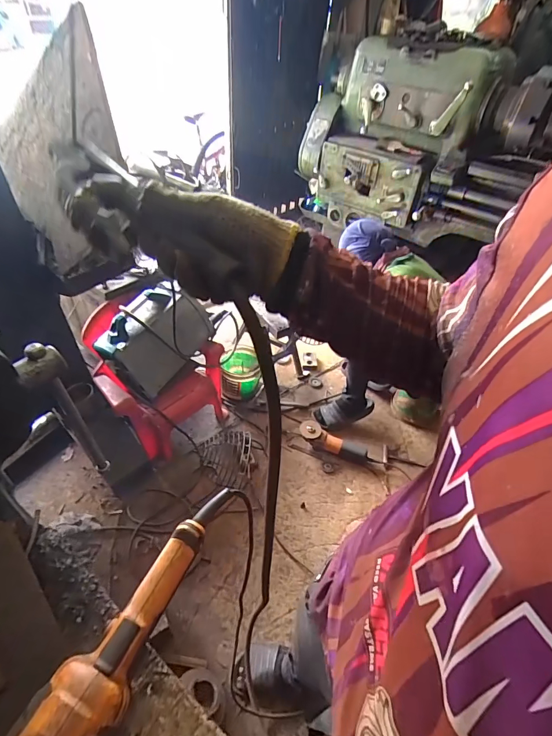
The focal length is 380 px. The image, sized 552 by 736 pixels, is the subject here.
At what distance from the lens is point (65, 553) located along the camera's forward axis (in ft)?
1.200

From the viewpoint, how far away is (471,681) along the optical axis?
0.611 ft

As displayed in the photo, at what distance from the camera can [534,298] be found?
0.618ft

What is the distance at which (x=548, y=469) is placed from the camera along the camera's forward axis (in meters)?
0.165

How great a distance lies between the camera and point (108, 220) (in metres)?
0.308

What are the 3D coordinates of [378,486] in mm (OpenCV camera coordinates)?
(388, 451, 1440)

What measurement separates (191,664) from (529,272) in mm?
1228

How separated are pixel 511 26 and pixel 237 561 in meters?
2.844

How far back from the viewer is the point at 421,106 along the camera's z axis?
1.693m

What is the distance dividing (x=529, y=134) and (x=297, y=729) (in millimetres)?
2130

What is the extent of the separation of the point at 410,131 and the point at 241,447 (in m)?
1.610

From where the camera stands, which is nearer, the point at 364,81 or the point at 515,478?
the point at 515,478

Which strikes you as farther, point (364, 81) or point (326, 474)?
point (364, 81)

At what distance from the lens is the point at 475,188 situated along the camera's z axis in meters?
1.722

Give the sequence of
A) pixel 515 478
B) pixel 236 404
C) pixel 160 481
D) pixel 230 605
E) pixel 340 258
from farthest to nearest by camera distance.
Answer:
pixel 236 404 > pixel 160 481 > pixel 230 605 > pixel 340 258 > pixel 515 478

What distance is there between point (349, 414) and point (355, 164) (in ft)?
3.958

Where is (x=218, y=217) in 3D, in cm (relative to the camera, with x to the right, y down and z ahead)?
(-4.9, -12.6, 31.9)

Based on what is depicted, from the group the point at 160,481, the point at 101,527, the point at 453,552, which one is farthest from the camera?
the point at 160,481

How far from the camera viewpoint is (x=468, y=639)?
0.614 ft

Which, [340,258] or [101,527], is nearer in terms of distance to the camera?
[340,258]

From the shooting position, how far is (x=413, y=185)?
5.949 feet

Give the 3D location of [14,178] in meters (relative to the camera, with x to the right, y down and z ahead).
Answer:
(-0.672, -0.485, 0.977)

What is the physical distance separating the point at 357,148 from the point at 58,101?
144.9 centimetres
